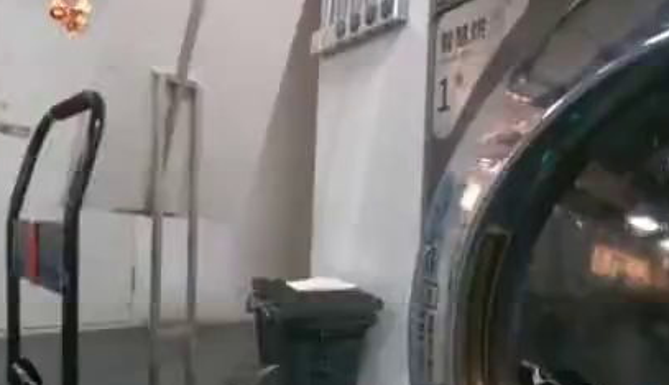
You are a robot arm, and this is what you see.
- When you look at this photo, can you tell me which of the two, the spot at pixel <646, 66> or the spot at pixel <581, 188>, is positioned farther away from the camera that took it?
= spot at pixel <581, 188>
- Let me know the depth of the spot at pixel <91, 250>. Answer in metres.
= 2.90
- please estimate depth for the spot at pixel <217, 25>
Answer in metres.
= 1.55
